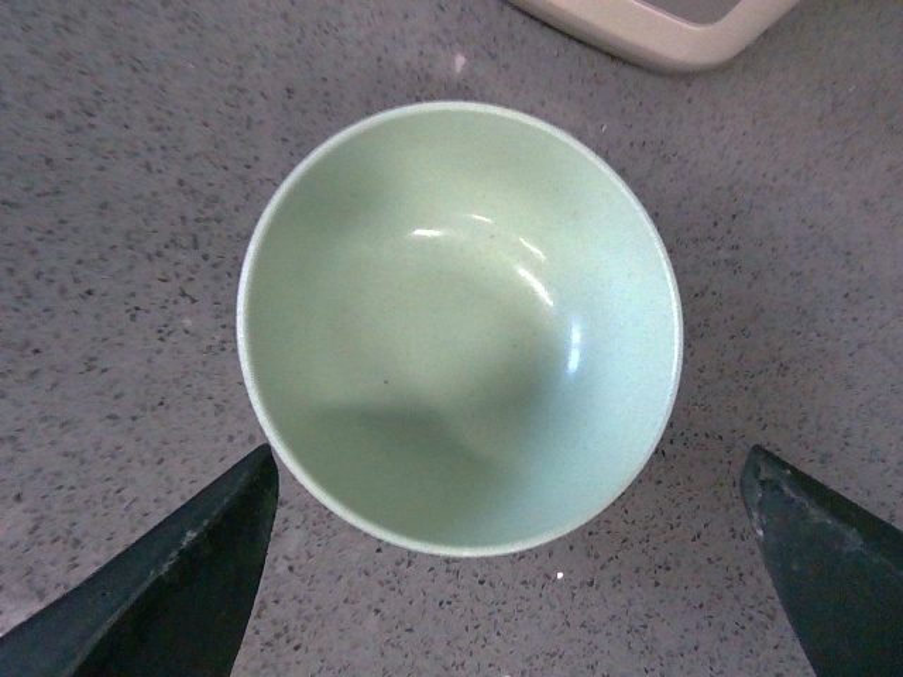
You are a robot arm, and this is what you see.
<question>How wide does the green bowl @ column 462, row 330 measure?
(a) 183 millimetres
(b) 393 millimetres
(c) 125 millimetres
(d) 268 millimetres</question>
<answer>(c) 125 millimetres</answer>
